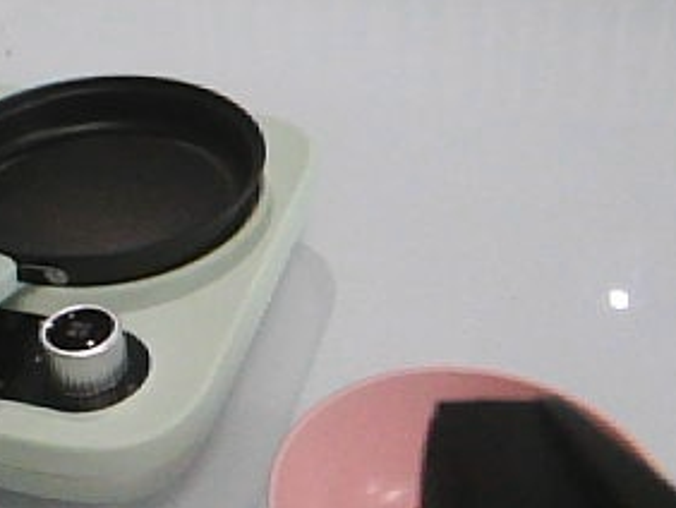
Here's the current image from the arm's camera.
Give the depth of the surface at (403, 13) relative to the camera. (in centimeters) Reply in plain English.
The camera is separated from the surface at (403, 13) by 85cm.
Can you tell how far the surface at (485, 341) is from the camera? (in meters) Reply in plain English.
In camera coordinates, the surface at (485, 341) has a depth of 0.56m.
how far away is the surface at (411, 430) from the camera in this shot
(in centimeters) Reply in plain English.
The z-distance from the camera to the surface at (411, 430) is 45cm.
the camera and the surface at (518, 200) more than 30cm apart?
yes
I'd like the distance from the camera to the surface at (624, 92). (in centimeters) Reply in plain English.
In this image, the depth of the surface at (624, 92) is roughly 76cm.
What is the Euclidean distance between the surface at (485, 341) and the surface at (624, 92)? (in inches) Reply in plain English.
Between the surface at (485, 341) and the surface at (624, 92), the distance is 10in.
